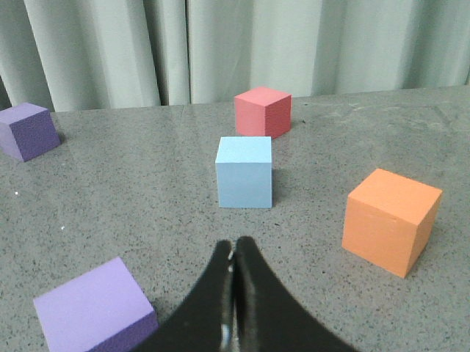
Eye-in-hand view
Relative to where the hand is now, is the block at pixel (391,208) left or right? right
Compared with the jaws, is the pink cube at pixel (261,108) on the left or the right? right
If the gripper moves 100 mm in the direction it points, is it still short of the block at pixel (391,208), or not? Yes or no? yes
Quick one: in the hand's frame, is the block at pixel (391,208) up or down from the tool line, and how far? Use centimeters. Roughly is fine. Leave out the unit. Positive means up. -7
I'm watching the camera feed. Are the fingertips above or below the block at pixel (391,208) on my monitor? below
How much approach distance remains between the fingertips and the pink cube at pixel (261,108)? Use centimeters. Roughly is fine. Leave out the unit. 41
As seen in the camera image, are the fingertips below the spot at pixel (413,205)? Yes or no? yes
